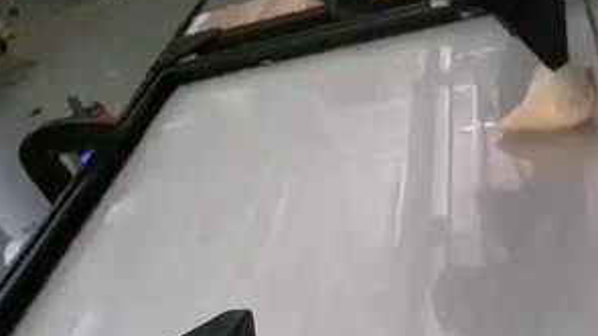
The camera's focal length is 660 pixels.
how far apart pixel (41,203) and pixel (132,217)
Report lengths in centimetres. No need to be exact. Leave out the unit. 194
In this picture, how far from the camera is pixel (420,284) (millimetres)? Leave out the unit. 356
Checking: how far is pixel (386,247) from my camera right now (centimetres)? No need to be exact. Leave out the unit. 39
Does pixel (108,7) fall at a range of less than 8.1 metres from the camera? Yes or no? Yes.
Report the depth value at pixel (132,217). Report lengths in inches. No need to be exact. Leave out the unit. 21
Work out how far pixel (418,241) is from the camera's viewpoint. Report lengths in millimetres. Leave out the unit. 383
